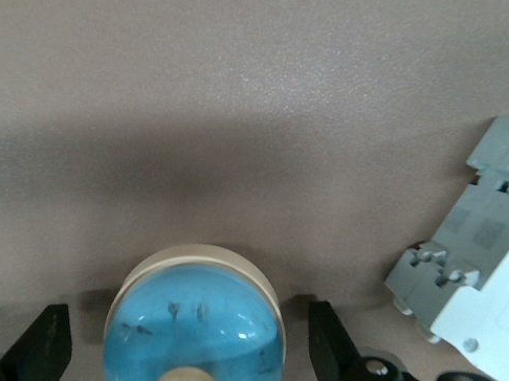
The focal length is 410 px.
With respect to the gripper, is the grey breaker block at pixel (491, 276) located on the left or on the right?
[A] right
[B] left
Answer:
[A]
